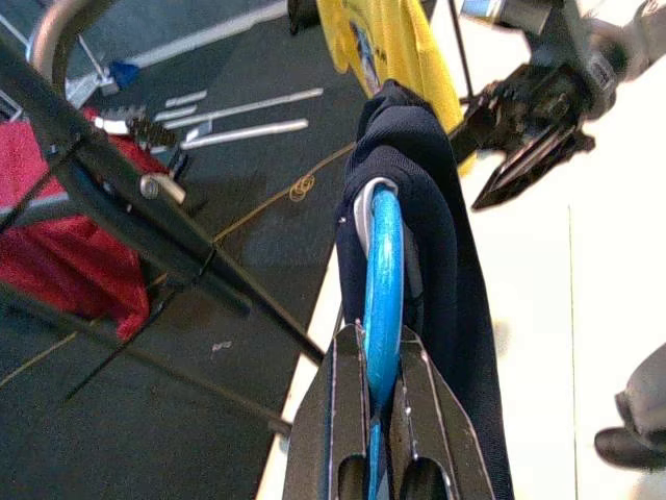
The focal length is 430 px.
Question: Measure how much further back the spot at <372, 54> is relative to the spot at <363, 418>.
A: 34.8 cm B: 70.0 cm
Answer: B

Question: How much further away from here is the spot at <555, 234> than the spot at <441, 397>?
A: 98.6 cm B: 51.9 cm
Answer: A

Question: what is distance of the spot at <383, 311> to the camera
A: 14.3 cm B: 8.4 cm C: 5.0 cm
Answer: B

Question: Camera-to-spot at <348, 444> range?
A: 6.8 cm B: 3.3 cm C: 1.6 cm
Answer: A

Question: Any idea how far the spot at <555, 234> is from the spot at <383, 311>?
A: 60.8 cm B: 112.3 cm
Answer: B

